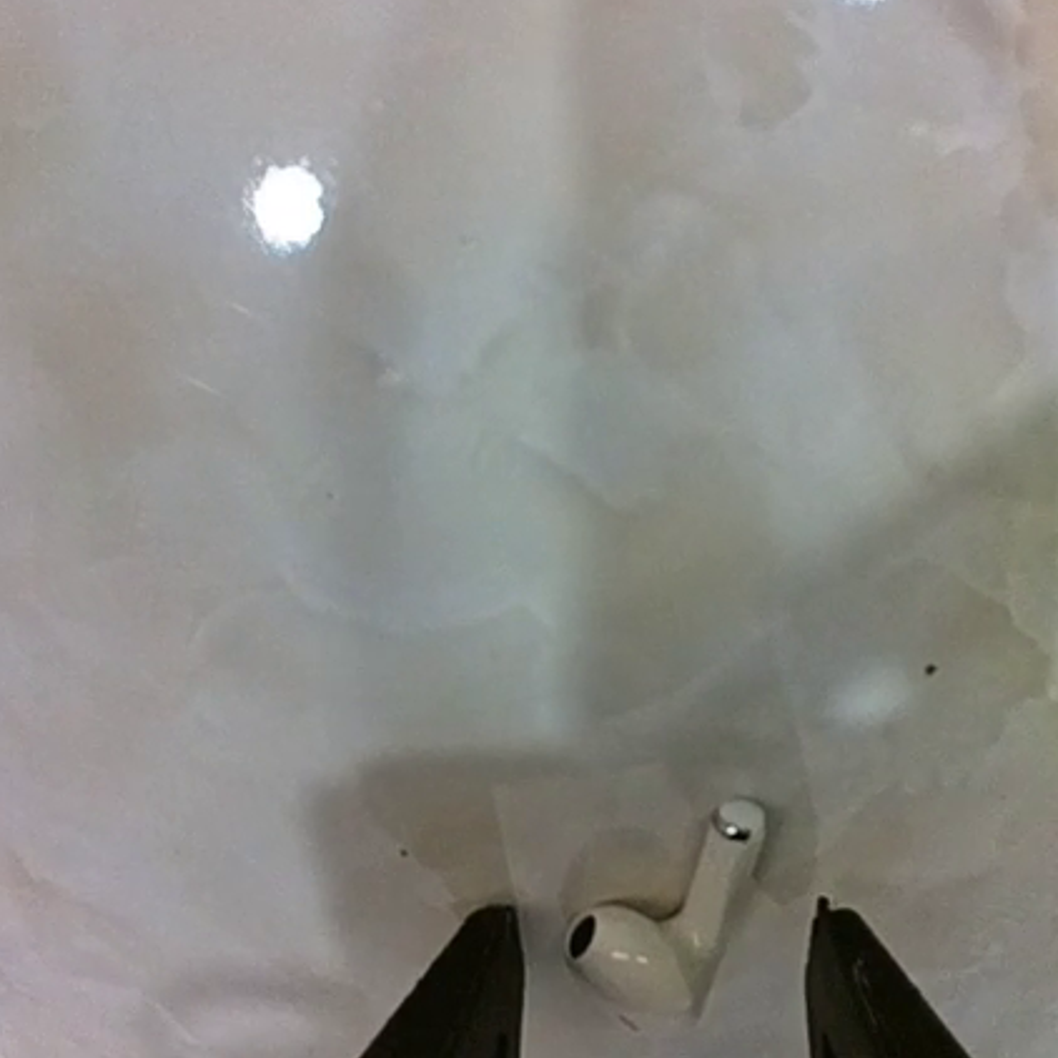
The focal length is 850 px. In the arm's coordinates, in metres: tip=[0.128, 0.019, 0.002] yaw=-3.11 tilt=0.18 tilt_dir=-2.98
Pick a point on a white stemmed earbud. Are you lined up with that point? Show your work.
White stemmed earbud: pixel (658, 933)
Going straight down, the gripper lands at: (662, 951)
Gap right in the image ≈ -0.001 m
Gap up in the image ≈ 0.004 m
Image right, in the arm's axes = (cos(yaw), sin(yaw)) = (cos(-3.11), sin(-3.11)) = (-1.000, -0.032)
Image up, in the arm's axes = (-sin(yaw), cos(yaw)) = (0.032, -1.000)
Move = gap right * image right + gap up * image up = -0.001 * (-1.000, -0.032) + 0.004 * (0.032, -1.000) = (0.001, -0.004) m
Goal = tip + move = (0.128, 0.019) + (0.001, -0.004) = (0.129, 0.015) m
Length of the move = sqrt(0.001^2 + (-0.004)^2) = 0.004 m
Lined up (within 0.02 m)? 0.004 < 0.02, so yes
